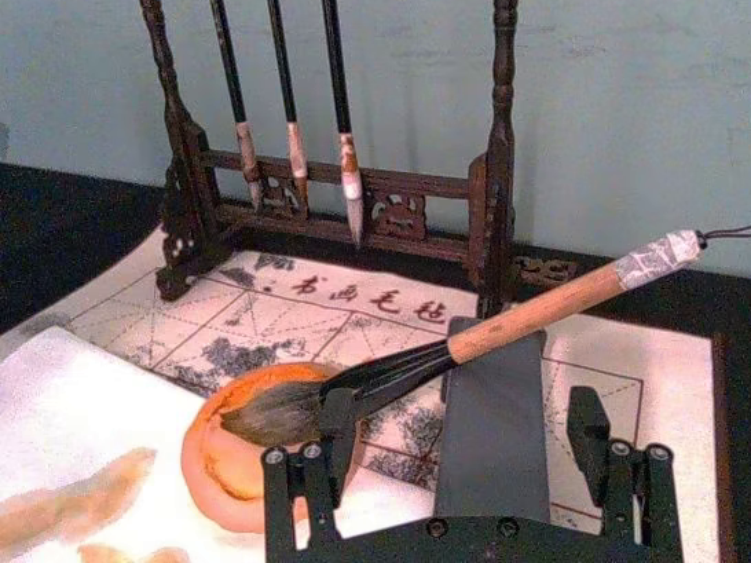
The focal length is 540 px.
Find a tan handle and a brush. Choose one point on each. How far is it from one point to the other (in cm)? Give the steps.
Tan handle: pixel (597, 287), depth ≈ 22.8 cm
Brush: pixel (279, 415), depth ≈ 27.8 cm
Difference across the image ≈ 16.5 cm
Depth difference = 27.8 − 22.8 = 5.0 cm
Straight-line distance = √(difference across the image² + depth difference²) = √(16.5² + 5.0²) = 17.2 cm
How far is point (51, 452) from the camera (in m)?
0.302
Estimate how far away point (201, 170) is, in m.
0.419
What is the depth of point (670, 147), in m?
0.406
